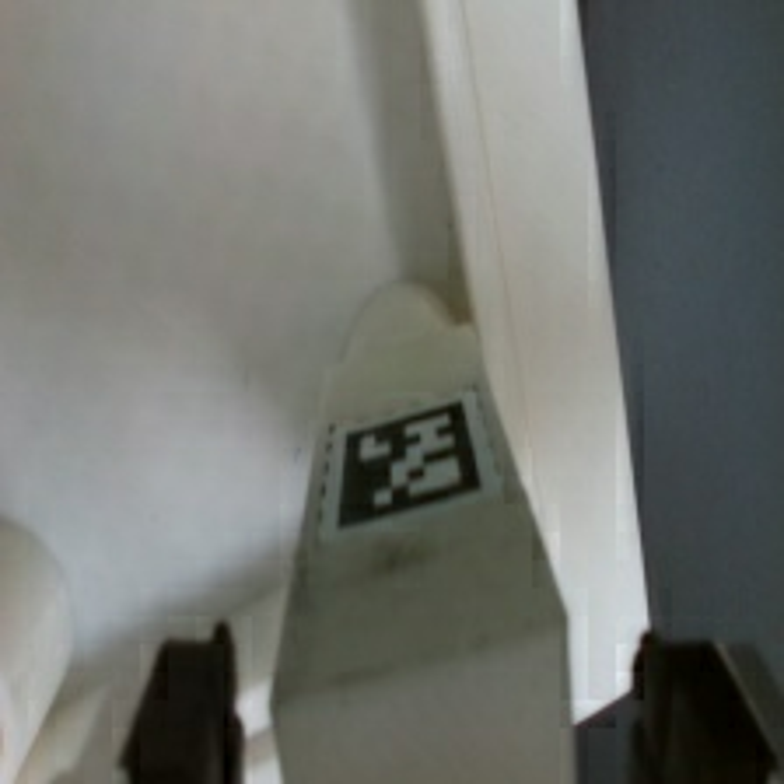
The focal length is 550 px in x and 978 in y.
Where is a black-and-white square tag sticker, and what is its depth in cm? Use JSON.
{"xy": [411, 463], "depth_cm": 8.5}
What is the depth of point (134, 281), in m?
0.14
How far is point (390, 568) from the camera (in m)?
0.07
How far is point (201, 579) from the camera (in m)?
0.15
